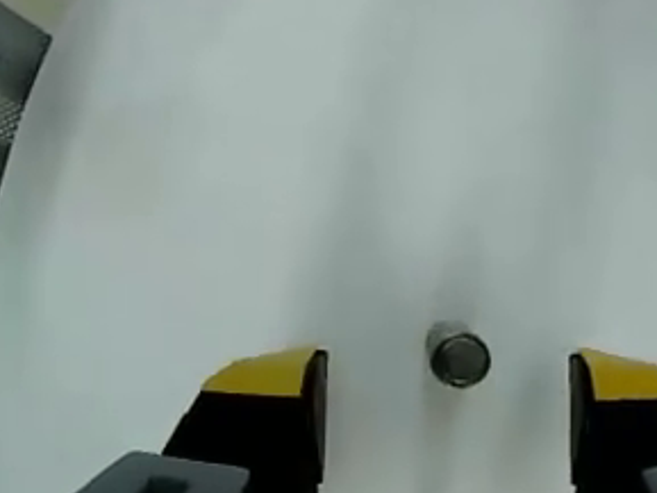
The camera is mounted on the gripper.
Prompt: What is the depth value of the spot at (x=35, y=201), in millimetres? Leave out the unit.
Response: 216

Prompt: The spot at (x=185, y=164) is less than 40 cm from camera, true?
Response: yes

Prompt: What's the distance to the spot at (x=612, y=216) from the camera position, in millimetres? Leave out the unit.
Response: 165

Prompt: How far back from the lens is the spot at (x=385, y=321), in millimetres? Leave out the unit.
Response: 177

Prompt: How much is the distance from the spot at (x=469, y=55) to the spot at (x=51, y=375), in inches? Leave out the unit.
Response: 9.7

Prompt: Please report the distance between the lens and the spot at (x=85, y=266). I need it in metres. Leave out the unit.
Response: 0.204

